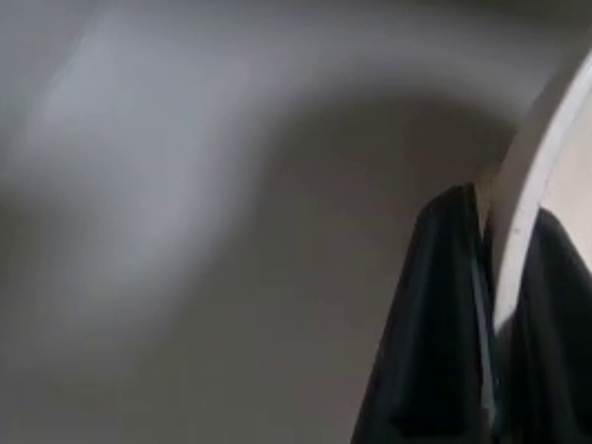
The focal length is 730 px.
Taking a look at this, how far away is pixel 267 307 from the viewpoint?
0.231 meters

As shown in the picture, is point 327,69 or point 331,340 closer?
point 331,340

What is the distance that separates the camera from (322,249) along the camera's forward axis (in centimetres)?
24.0

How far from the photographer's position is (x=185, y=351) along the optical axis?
22.7 centimetres

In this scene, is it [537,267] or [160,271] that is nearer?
[537,267]

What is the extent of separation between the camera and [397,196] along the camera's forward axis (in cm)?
25.3

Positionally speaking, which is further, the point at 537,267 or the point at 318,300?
the point at 318,300

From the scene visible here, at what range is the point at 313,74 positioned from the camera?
280mm

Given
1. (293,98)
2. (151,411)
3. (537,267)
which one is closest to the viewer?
(537,267)

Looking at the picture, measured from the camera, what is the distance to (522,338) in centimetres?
8.7

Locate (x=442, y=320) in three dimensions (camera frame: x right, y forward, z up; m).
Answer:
(0.018, 0.086, -0.012)

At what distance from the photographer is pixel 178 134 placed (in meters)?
0.260

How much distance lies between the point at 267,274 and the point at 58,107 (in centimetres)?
9.3

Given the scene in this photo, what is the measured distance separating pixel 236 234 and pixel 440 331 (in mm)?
160

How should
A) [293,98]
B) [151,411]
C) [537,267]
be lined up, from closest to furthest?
1. [537,267]
2. [151,411]
3. [293,98]

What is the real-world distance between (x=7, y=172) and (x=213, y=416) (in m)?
0.101

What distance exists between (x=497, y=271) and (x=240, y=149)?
0.175 metres

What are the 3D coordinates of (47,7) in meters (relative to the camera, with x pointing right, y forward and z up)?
(-0.080, 0.261, 0.070)

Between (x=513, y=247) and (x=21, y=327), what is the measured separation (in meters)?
0.174

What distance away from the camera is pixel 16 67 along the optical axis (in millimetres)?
253

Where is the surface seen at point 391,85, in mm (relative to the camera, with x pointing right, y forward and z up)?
(37, 279, 52)

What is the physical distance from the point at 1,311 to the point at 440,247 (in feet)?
0.548

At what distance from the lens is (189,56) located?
0.280 m
